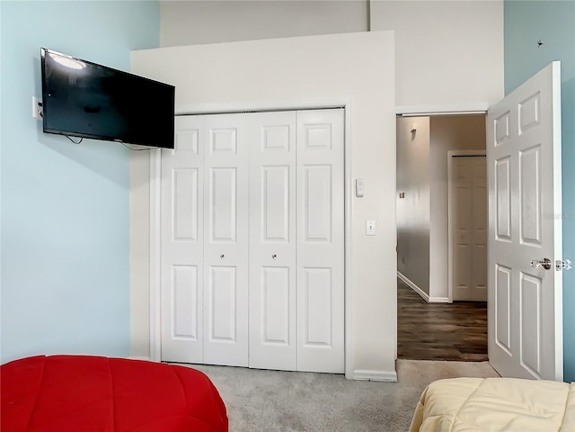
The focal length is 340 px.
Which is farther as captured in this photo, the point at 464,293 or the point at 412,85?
the point at 464,293

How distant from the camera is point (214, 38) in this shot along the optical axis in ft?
10.3

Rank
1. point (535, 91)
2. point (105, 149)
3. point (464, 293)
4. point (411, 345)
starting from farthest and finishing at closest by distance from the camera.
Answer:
point (464, 293) > point (411, 345) > point (105, 149) > point (535, 91)

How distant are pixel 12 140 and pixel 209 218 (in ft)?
4.27

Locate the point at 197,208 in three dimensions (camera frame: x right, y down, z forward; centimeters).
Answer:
(-73, -6, 271)

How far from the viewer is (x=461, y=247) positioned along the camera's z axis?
488cm

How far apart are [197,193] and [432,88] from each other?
6.96 ft

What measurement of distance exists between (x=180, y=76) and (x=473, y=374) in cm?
328

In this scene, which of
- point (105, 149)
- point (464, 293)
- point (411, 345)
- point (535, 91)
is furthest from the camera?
point (464, 293)

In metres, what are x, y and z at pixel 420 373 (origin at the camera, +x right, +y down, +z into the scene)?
(1.02, 1.21, 2.59)

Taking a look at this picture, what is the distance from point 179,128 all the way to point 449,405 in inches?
99.8

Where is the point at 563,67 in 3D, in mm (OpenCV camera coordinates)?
(1686, -902, 2047)

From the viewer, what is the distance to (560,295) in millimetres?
1764

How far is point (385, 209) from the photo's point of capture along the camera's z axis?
8.09ft

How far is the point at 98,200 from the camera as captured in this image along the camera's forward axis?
2430 mm

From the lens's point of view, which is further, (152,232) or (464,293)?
(464,293)

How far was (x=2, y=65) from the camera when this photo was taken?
176 cm

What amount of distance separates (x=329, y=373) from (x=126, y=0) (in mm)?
3349

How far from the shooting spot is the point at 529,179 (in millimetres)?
2066

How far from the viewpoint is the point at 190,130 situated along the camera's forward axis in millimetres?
2715

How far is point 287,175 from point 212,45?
1211mm

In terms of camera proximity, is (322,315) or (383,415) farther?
(322,315)

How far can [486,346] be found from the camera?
3.14m
